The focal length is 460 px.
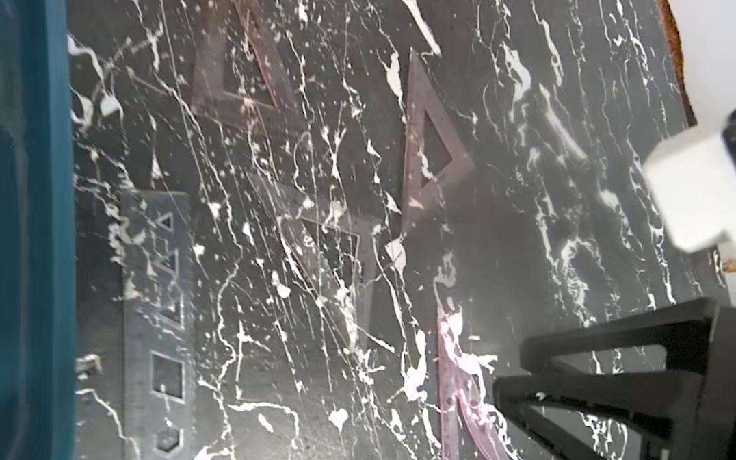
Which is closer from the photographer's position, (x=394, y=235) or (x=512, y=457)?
(x=394, y=235)

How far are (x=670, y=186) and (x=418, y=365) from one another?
0.169m

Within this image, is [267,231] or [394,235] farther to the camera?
[394,235]

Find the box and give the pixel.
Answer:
(47, 170)

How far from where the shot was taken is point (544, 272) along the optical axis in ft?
1.200

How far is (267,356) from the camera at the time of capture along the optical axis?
0.230m

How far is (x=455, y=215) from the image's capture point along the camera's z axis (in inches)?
12.72

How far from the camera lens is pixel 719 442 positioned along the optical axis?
15.7cm

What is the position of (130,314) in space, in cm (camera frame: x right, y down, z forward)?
(-10.8, 3.6, 19.8)

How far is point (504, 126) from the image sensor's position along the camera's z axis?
36.8cm

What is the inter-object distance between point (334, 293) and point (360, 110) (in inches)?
4.28

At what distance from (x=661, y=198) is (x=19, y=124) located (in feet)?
0.798

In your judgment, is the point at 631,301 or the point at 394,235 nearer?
the point at 394,235

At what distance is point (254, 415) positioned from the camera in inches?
8.67

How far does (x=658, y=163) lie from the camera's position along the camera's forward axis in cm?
15.8

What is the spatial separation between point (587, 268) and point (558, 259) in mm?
37

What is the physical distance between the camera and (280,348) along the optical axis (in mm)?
235

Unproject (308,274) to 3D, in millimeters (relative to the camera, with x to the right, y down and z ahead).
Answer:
(-34, 24, 251)
